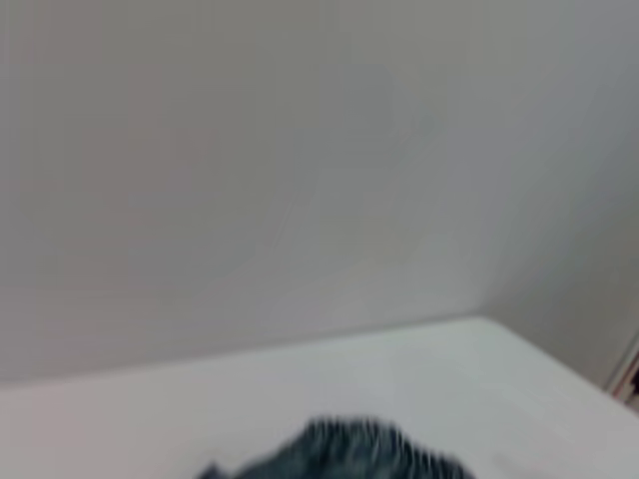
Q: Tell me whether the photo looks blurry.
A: Yes, it's blurry.
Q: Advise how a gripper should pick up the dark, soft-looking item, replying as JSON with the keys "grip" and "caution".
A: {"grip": "Pinch a raised fold gently from above", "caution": "Lift slowly, as it looks soft and may sag or shift"}
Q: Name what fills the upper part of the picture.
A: A plain grey wall
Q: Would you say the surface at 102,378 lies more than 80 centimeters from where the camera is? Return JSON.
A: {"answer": false}
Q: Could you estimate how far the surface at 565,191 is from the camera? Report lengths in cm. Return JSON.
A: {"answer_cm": 72.7}
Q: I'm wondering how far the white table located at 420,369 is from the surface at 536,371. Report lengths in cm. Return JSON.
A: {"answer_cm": 15.0}
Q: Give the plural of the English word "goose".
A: Geese
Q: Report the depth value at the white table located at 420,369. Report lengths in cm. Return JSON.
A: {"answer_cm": 59.5}
